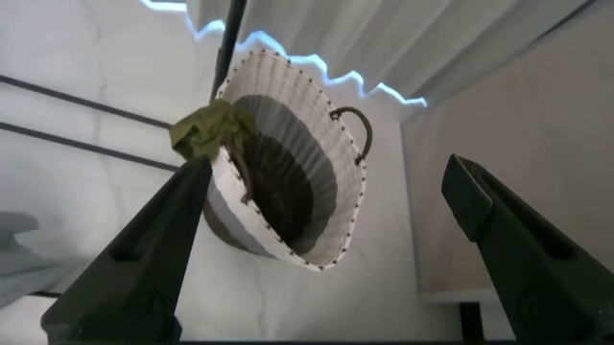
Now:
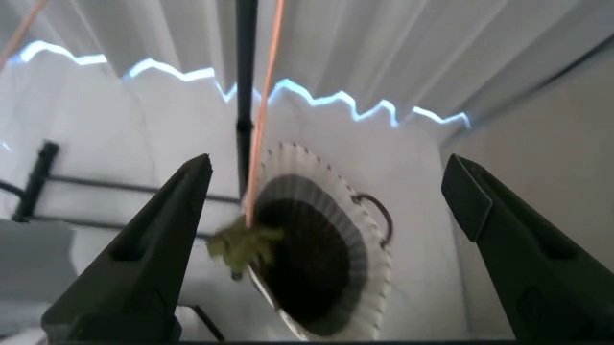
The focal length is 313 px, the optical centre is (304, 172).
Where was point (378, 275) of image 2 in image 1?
[350, 193]
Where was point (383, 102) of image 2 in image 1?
[352, 72]
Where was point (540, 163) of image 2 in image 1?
[493, 128]
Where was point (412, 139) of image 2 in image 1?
[375, 112]
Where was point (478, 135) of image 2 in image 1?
[436, 111]
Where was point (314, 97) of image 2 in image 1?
[287, 53]
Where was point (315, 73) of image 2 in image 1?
[292, 26]
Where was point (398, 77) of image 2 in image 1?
[372, 42]
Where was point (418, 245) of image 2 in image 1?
[376, 208]
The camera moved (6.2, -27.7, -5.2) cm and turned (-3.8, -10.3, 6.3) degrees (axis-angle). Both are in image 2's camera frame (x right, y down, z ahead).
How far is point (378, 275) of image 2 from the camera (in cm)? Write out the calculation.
Match in image 1: (350, 193)
Lens distortion: small
Without the rotation = (350, 193) rotated by (3.8, 10.3, -6.3) degrees = (410, 164)
Disparity in y = 164 - 275 = -111 px
Pixels from centre = 164 - 172 = -8 px
Depth = (focal length * move down - pixels from centre * move ahead) / disparity = (313 * (-27.7) - (-8) * (-5.2)) / (-111) = (-8670.1 - 41.6) / (-111) = -8711.7 / (-111) = 78.5 cm
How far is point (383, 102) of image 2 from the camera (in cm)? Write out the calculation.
Match in image 1: (352, 72)
Lens distortion: small
Without the rotation = (352, 72) rotated by (3.8, 10.3, -6.3) degrees = (400, 35)
Disparity in y = 35 - 102 = -67 px
Pixels from centre = 35 - 172 = -137 px
Depth = (focal length * move down - pixels from centre * move ahead) / disparity = (313 * (-27.7) - (-137) * (-5.2)) / (-67) = (-8670.1 - 712.4) / (-67) = -9382.5 / (-67) = 140.0 cm
